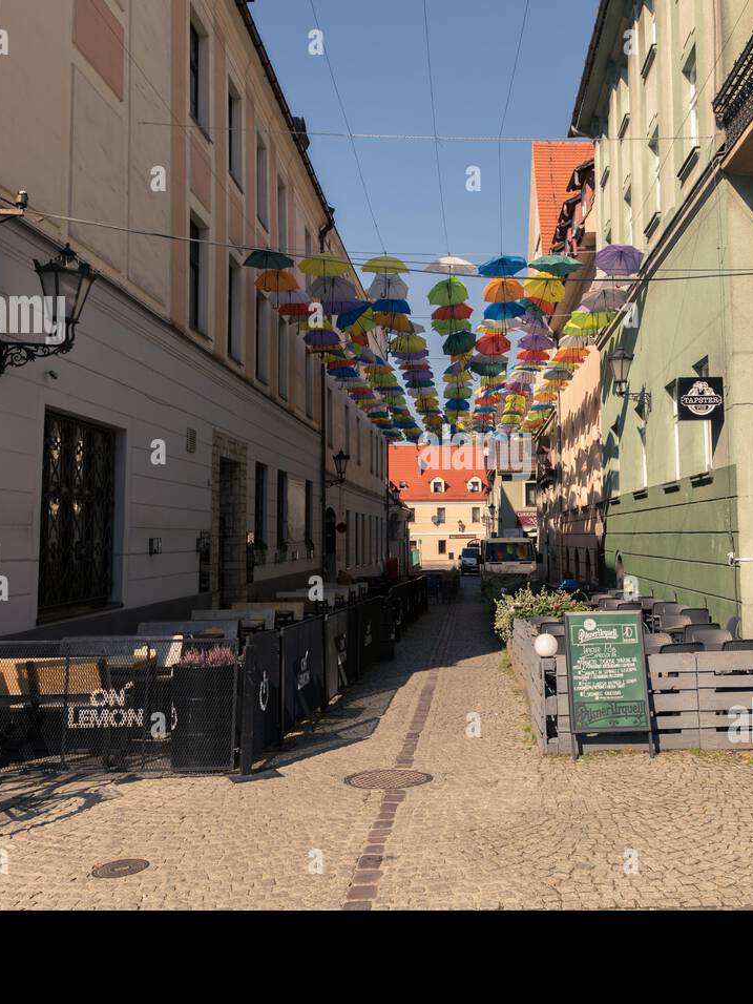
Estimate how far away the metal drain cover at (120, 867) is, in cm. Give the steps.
Edges: (90, 874), (149, 864)
True size ~ 38.8 cm
Size in pixels = sqrt((149 - 90)**2 + (874 - 864)**2) = 60 px
Focal length ~ 830 px
Depth = focal length * true size / size in pixels = 830 * 38.8 / 60 = 536.7 cm
